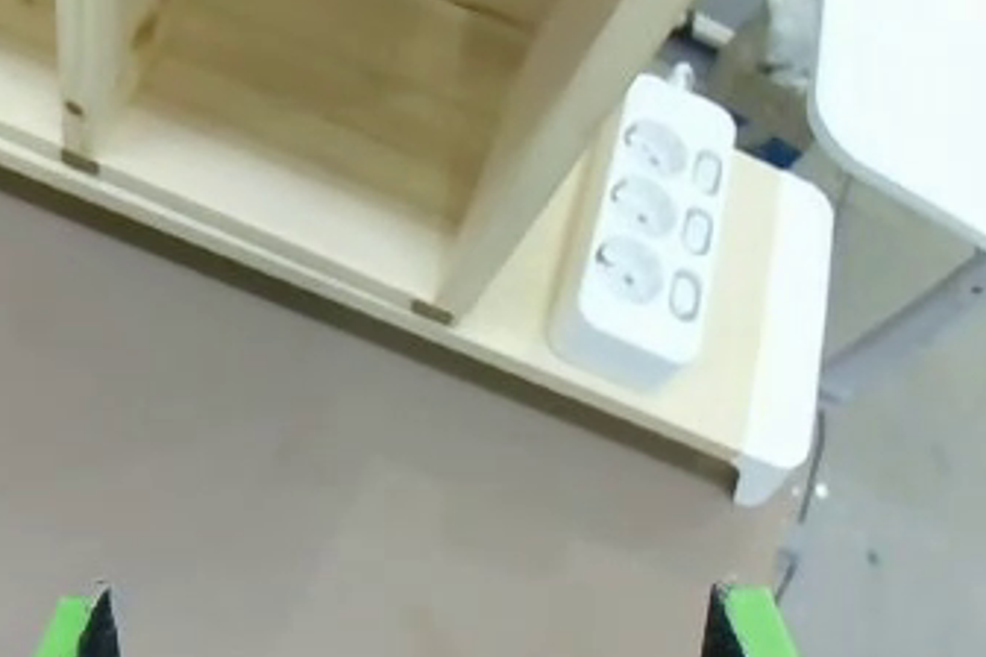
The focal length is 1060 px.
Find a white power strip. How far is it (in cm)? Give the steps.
Pixel: (641, 259)
Edges: (578, 215), (717, 250)
Size in pixels = √((717 - 578)² + (250 - 215)²) = 143 px
True size ≈ 7.7 cm
Depth = focal length × true size / size in pixels = 1060 × 7.7 / 143 = 57.1 cm
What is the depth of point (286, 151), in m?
0.529
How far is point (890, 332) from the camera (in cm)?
106.1
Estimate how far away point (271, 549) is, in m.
0.514
